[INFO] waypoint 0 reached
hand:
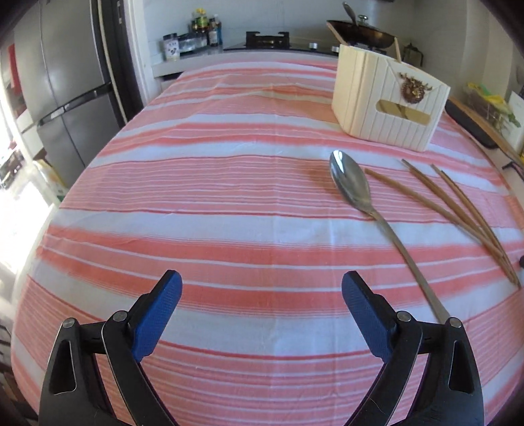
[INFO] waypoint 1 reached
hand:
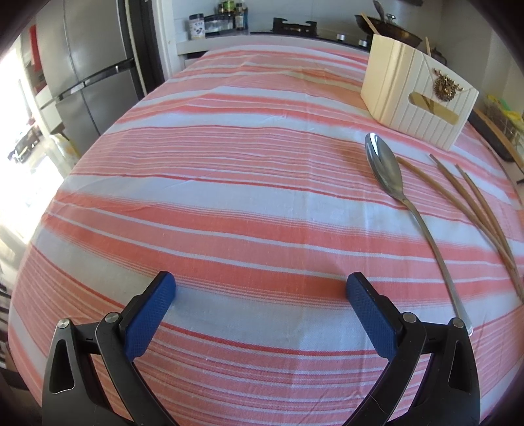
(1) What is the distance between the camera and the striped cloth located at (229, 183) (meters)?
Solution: Approx. 0.151 m.
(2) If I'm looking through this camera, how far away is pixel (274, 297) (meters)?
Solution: Approx. 0.104 m.
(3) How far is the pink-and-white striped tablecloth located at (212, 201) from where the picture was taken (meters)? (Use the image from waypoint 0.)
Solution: Approx. 0.180 m.
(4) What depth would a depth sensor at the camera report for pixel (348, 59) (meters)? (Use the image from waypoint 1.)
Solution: Approx. 0.420 m.
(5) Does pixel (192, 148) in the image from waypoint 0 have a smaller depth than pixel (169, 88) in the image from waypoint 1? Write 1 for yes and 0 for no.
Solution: 1
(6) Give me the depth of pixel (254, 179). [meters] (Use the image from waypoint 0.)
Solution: Approx. 0.198 m.
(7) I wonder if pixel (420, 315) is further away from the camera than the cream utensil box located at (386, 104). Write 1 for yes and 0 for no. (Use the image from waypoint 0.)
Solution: 0
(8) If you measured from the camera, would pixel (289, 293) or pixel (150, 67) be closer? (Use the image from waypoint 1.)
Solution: Pixel (289, 293).
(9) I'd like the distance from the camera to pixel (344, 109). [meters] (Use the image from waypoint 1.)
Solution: Approx. 0.229 m.
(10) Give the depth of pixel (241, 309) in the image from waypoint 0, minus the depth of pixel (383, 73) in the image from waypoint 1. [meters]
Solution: -0.055 m.
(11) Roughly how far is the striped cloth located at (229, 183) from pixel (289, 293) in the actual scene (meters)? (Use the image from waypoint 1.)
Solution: Approx. 0.090 m.
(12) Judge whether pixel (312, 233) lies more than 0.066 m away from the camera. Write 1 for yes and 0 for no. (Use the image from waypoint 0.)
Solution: 1
